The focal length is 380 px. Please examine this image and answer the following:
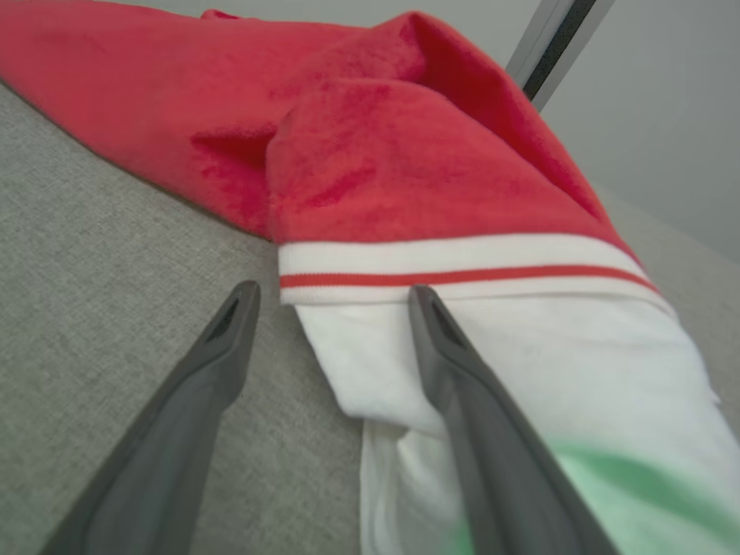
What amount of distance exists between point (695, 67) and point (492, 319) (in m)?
0.546

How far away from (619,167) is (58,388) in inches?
25.14

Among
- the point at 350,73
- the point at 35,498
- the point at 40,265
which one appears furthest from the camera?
the point at 350,73

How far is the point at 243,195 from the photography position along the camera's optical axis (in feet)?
0.429

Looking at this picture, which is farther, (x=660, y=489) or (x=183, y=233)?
(x=183, y=233)

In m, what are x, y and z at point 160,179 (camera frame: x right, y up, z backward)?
(-0.077, 0.036, -0.132)

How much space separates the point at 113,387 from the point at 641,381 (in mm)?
125

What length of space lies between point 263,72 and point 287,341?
0.108 meters

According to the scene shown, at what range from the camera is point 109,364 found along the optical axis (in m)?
0.094

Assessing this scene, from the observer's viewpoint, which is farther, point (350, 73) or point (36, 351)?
point (350, 73)

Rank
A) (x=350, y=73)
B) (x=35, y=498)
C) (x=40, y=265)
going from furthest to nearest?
1. (x=350, y=73)
2. (x=40, y=265)
3. (x=35, y=498)

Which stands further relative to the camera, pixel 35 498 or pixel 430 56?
pixel 430 56

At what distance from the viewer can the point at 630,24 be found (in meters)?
0.448

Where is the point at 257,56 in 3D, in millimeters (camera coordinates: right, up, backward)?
(-46, 91, -149)

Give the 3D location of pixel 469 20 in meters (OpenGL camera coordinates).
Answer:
(0.134, 0.349, -0.515)

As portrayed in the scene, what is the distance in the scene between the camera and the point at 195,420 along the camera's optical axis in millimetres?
66

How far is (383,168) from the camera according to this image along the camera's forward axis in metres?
0.116

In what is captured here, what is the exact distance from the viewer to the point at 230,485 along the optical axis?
0.087m

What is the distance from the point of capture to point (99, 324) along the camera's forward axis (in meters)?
0.100

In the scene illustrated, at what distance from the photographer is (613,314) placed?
0.099m

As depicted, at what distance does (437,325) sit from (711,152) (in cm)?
58.5

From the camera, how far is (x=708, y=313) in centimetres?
20.7

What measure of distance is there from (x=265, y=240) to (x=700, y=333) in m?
0.208
